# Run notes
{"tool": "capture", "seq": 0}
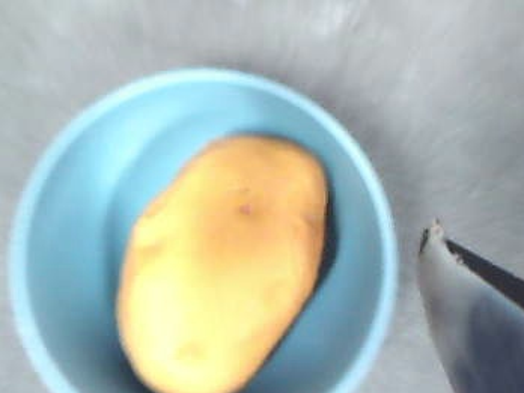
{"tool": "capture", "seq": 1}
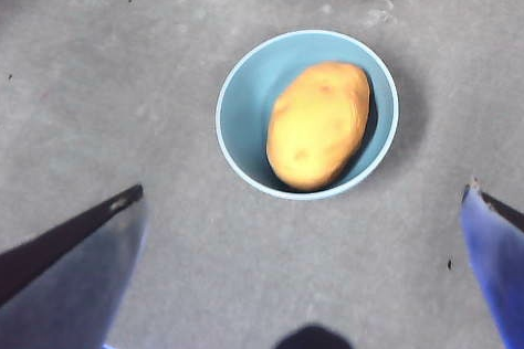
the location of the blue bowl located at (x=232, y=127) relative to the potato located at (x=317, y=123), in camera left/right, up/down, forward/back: 2.3 inches left, 0.2 inches down and 0.9 inches forward
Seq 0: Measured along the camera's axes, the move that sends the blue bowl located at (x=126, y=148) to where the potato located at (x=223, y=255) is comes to 1.4 inches right, 1.3 inches down and 1.5 inches back.
